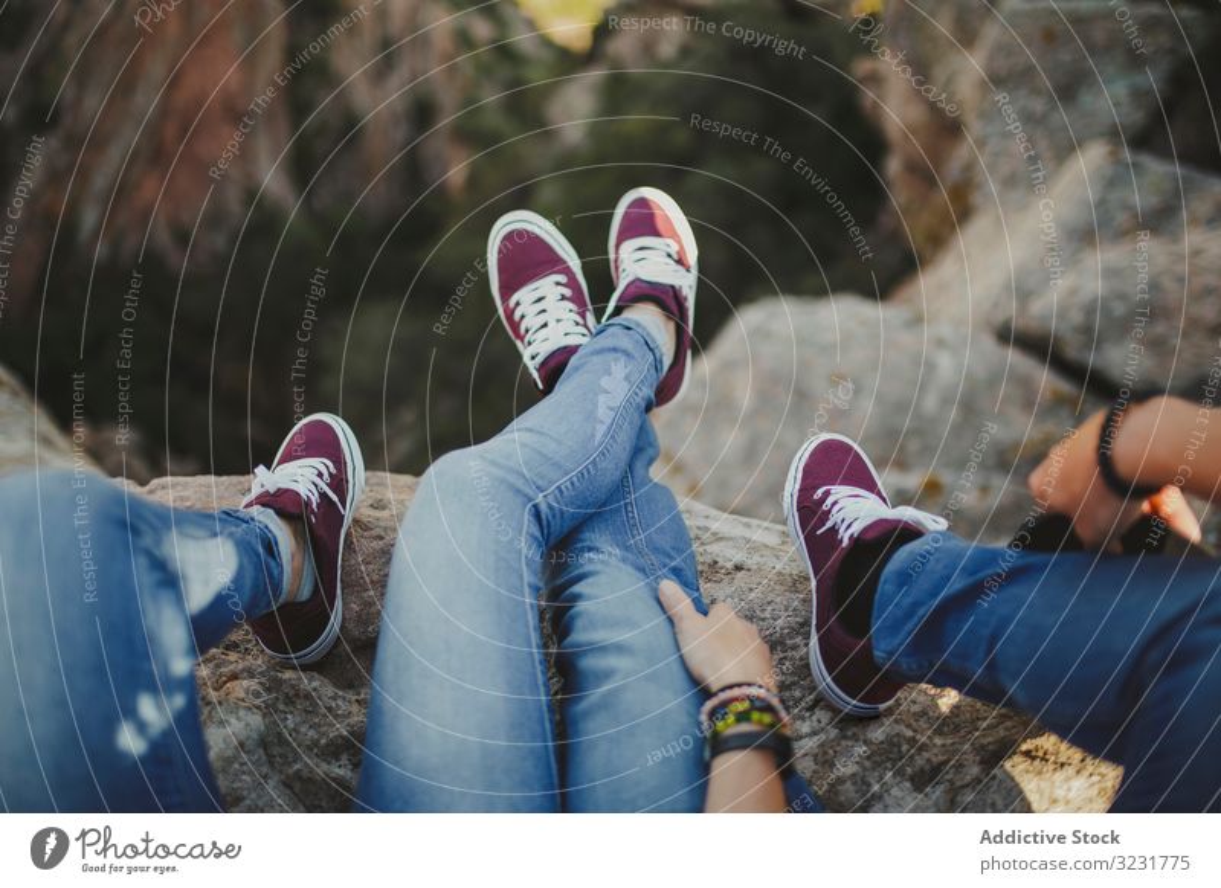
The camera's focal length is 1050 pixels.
- the maroon sneaker located at (827, 542) camera distance: 89.8 cm
- the white shoelace located at (867, 511) depth (from camera): 90.1 cm
- farther one between the spot at (35, 495) and the spot at (312, 478): the spot at (312, 478)
- the sock located at (866, 579) distance from viewpoint: 84.6 cm
